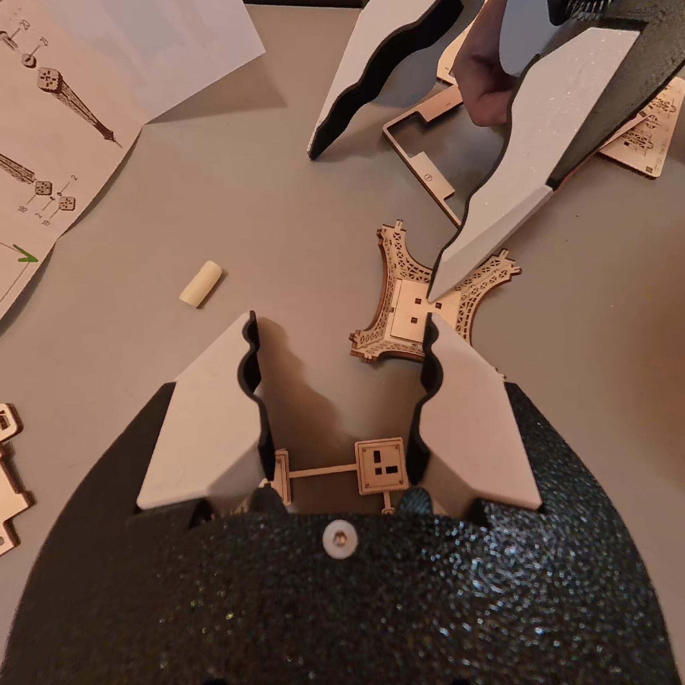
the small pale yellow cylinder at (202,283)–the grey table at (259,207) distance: 0.058 metres
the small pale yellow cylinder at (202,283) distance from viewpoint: 0.151 metres
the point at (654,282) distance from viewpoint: 0.178 metres
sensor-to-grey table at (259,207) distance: 0.170 metres
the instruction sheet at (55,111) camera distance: 0.141 metres
